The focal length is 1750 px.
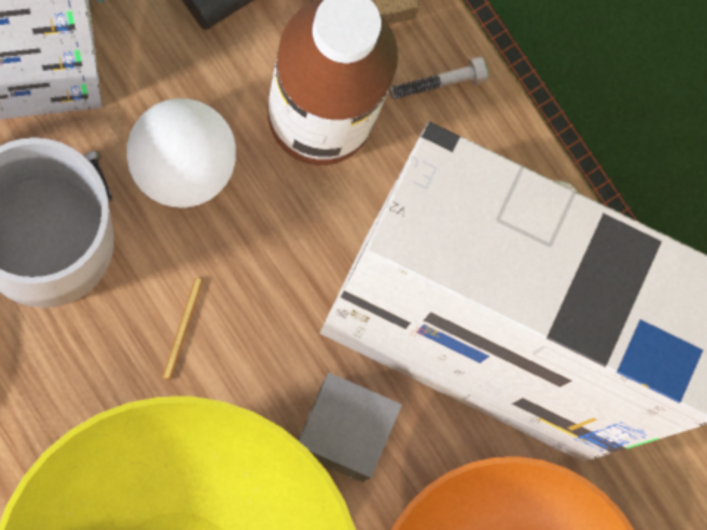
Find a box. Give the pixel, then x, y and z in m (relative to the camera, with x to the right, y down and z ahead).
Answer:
(542,304), at (0.076, 0.016, 0.700)

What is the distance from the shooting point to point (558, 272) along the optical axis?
0.703 m

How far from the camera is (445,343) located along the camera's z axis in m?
0.799

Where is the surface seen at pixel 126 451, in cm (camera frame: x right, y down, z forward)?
(-11.4, 9.4, 87.6)

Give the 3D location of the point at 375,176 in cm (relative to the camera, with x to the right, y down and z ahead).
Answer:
(1.2, -4.8, 94.5)

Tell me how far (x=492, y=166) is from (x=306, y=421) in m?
0.245

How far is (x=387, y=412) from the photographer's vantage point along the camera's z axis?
2.893 feet

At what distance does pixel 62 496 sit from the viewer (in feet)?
2.847

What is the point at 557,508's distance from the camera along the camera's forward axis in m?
0.908

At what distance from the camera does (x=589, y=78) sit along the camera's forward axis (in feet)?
5.835

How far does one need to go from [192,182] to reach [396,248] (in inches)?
8.46

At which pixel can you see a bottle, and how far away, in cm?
(331, 78), 81.8 cm

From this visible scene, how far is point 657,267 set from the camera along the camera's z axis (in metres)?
0.708

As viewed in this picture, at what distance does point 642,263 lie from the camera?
70.7 cm
